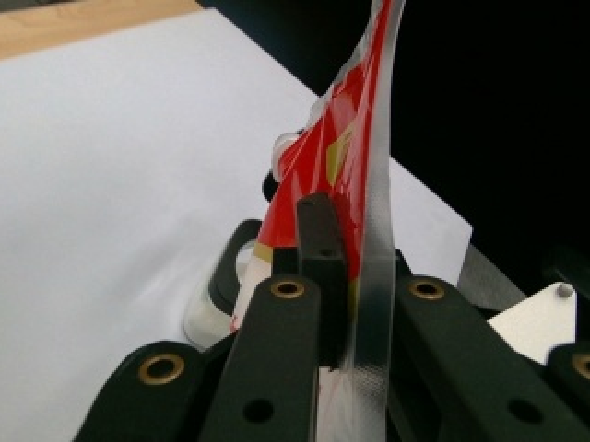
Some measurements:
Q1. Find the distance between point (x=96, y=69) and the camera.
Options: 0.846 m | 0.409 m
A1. 0.409 m

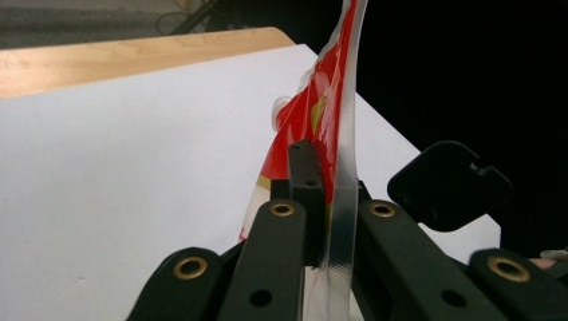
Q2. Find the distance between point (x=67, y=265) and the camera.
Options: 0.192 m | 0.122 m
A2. 0.192 m

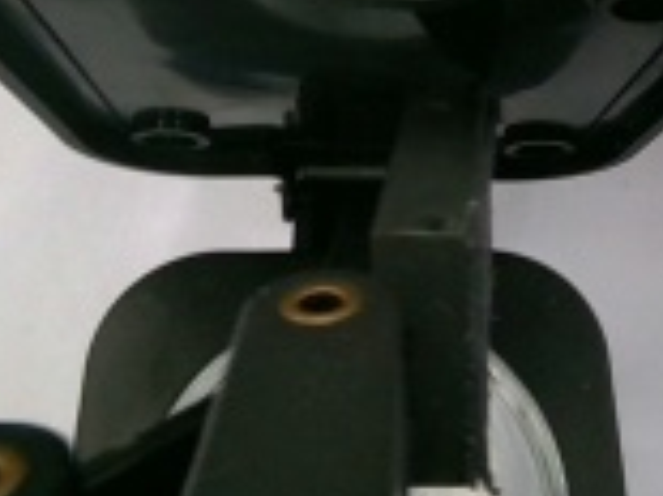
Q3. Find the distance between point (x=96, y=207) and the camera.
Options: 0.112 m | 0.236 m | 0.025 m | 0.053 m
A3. 0.236 m

